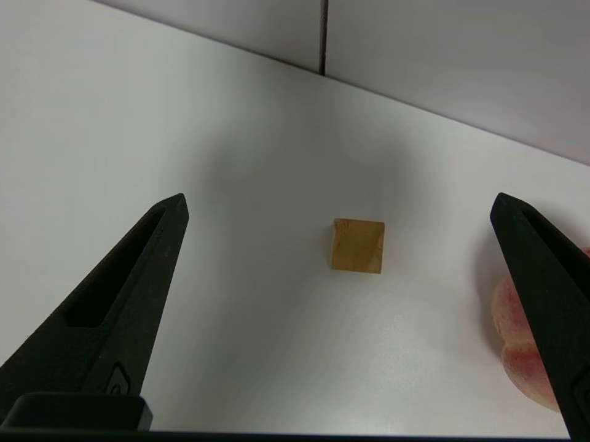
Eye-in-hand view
Give the pixel coordinates of a tan cube. Answer: <357, 245>
